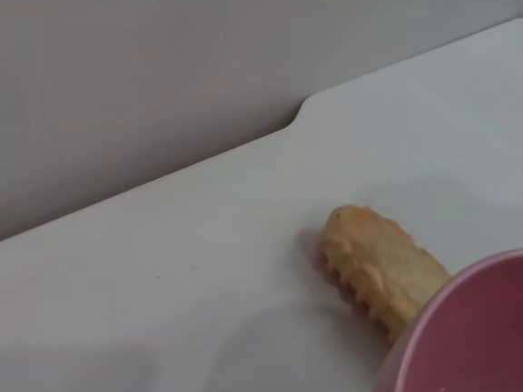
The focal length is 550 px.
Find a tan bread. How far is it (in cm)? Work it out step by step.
Pixel: (392, 274)
Endpoints: (353, 287), (404, 232)
Span in the image = sqrt((404 - 353)**2 + (287 - 232)**2) = 75 px
Actual span ~ 5.1 cm
Distance from the camera = focal length * actual span / span in the image = 550 * 5.1 / 75 = 37.4 cm
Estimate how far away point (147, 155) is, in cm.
43.3
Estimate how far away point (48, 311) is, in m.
0.336
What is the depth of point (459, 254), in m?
0.412
